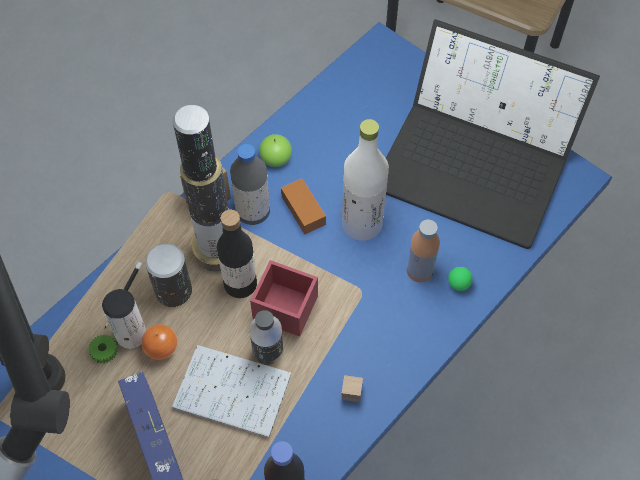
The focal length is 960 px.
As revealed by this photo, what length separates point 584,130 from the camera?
8.999 feet

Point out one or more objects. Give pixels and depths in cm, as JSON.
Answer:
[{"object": "bottle", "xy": [236, 257], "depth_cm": 158.8}]

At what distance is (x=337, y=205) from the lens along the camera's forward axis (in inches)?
71.26

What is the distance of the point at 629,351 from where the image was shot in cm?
240.9

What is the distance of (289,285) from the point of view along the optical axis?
5.608ft

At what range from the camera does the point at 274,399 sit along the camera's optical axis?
161.0cm

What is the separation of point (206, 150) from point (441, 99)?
61.3 centimetres

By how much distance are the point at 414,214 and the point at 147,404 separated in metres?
0.61

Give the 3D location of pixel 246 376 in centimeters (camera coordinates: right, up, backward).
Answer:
(-12.5, -23.2, -163.0)

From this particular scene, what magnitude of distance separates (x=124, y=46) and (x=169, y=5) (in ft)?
0.67

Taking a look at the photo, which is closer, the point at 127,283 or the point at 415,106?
the point at 127,283

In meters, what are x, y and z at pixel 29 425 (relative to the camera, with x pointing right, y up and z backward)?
(-0.371, -0.237, -1.227)

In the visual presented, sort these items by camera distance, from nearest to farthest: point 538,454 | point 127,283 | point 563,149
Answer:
point 127,283 → point 563,149 → point 538,454

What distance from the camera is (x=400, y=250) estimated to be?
1.76m

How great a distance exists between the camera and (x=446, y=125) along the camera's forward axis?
6.186ft

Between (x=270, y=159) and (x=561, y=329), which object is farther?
(x=561, y=329)

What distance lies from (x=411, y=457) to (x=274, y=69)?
1.23m

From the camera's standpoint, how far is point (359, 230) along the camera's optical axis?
5.715 ft
